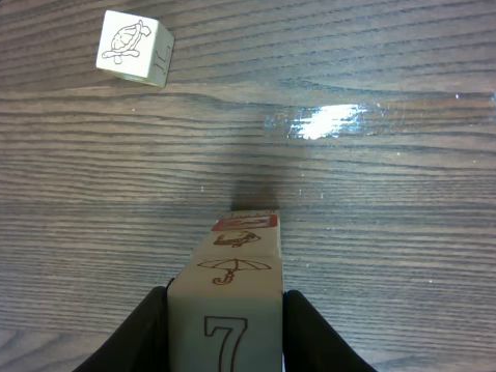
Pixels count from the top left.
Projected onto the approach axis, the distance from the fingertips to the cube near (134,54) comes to 12 cm.
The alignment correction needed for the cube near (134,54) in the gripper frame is 5 cm to the left and 6 cm up.
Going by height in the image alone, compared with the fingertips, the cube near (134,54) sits higher.
